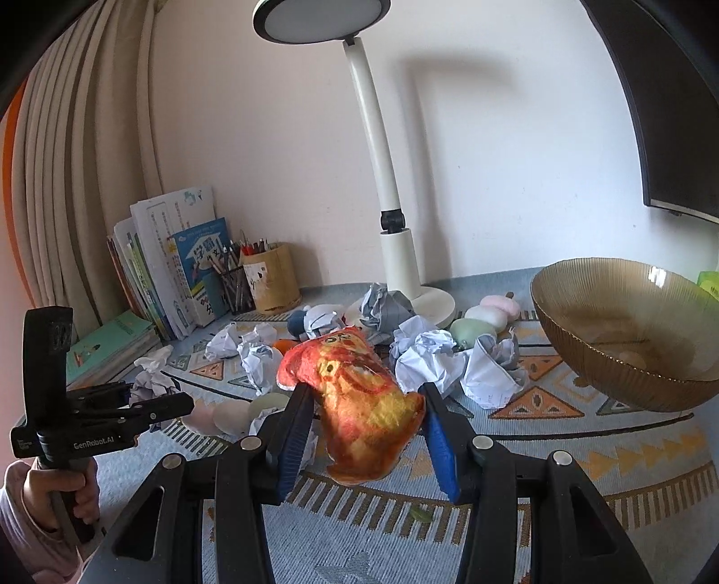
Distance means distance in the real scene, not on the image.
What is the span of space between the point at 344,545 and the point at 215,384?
0.879 feet

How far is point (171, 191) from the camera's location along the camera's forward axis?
54.1 centimetres

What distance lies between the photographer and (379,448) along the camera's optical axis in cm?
9.3

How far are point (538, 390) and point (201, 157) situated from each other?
71.8 cm

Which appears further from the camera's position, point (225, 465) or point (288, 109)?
point (288, 109)

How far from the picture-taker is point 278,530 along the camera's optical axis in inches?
5.31

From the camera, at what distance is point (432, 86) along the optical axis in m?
0.302

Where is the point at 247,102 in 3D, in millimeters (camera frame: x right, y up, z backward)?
(-226, 414, -388)

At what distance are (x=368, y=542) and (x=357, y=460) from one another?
0.087 m

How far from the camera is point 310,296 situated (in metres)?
0.517

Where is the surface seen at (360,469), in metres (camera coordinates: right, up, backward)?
(-0.001, -0.058, -0.093)

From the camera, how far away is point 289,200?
1.519 feet

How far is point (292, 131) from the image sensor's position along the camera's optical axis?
0.399 m

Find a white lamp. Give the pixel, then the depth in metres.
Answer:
(400, 264), 0.375 metres

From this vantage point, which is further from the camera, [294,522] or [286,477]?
[294,522]

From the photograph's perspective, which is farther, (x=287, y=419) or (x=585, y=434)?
(x=585, y=434)

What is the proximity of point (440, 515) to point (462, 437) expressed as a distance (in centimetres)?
10.0

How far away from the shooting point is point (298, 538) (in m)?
0.130

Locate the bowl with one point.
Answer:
(607, 382)
